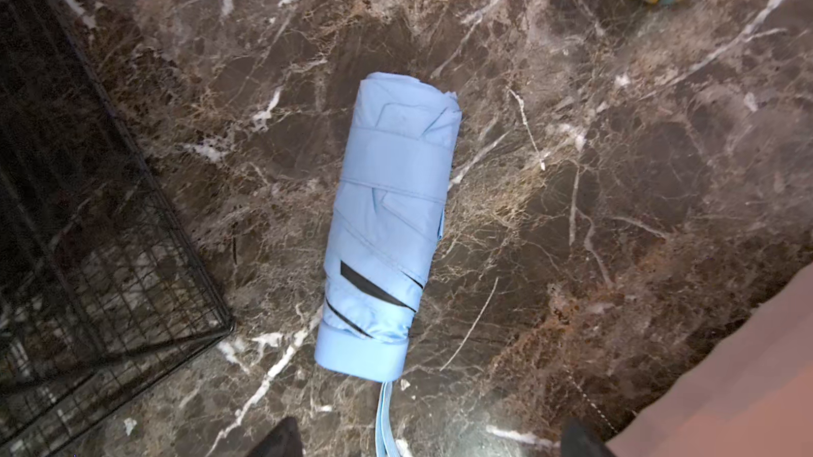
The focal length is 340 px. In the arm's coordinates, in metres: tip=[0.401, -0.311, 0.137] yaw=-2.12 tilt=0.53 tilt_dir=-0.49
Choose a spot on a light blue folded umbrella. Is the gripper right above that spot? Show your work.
Light blue folded umbrella: at (389, 222)
Going straight down, the gripper lands at: (436, 337)
Offset right in the image ~ -0.024 m
Offset up in the image ~ 0.065 m
Image right, in the arm's axes = (cos(yaw), sin(yaw)) = (cos(-2.12), sin(-2.12)) = (-0.522, -0.853)
Image up, in the arm's axes = (-sin(yaw), cos(yaw)) = (0.853, -0.522)
Move = offset right * image right + offset up * image up = -0.024 * (-0.522, -0.853) + 0.065 * (0.853, -0.522) = (0.068, -0.013) m
New position = tip + move = (0.401, -0.311) + (0.068, -0.013) = (0.469, -0.324) m
Distance to move = sqrt(0.068**2 + (-0.013)**2) = 0.069 m
Lined up (within 0.02 m)? 0.069 >= 0.02, so no
